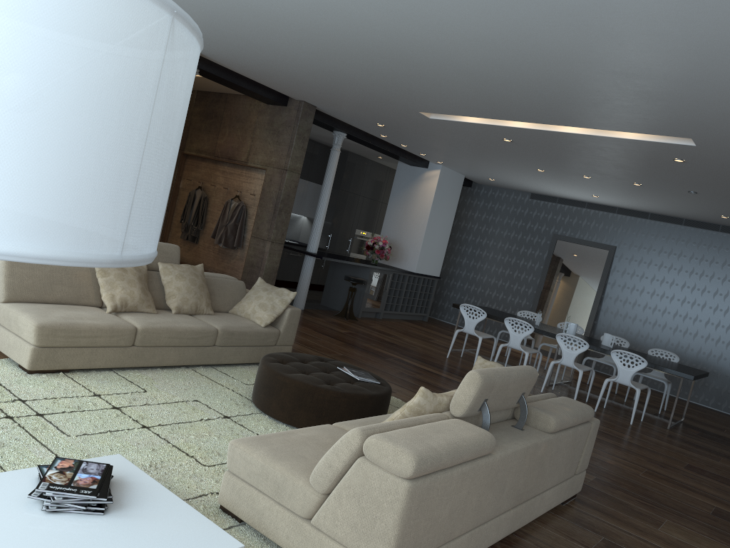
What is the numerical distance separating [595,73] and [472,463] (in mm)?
3138

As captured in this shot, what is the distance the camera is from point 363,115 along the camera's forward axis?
859 centimetres

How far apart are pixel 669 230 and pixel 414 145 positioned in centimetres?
477

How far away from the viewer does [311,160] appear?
12853mm

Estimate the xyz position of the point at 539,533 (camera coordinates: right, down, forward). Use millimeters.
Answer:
(1029, 1530, 3733)

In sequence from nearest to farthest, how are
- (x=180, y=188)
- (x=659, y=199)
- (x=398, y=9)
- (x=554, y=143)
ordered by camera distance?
(x=398, y=9) < (x=554, y=143) < (x=659, y=199) < (x=180, y=188)

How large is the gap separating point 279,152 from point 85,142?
8.21 meters

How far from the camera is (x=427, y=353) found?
899 centimetres

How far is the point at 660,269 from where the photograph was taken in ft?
36.3

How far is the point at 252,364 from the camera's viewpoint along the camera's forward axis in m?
5.89

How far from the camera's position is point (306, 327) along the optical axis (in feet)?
28.4

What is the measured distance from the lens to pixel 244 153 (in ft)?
30.2

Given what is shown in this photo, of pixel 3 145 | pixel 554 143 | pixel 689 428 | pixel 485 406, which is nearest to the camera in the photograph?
pixel 3 145

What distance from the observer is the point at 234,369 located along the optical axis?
5566 millimetres

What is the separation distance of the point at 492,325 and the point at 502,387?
31.7ft

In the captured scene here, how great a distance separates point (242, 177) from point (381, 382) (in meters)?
5.29

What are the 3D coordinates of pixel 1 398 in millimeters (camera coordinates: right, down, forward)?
(-2142, 732, 3721)

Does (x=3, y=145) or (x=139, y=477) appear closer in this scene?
(x=3, y=145)

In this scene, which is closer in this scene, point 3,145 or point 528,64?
point 3,145

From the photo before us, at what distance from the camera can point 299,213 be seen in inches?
509

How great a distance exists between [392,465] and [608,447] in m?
4.42

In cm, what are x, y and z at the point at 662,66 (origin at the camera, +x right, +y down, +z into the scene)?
(195, -136, 415)

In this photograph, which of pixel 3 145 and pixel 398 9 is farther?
pixel 398 9
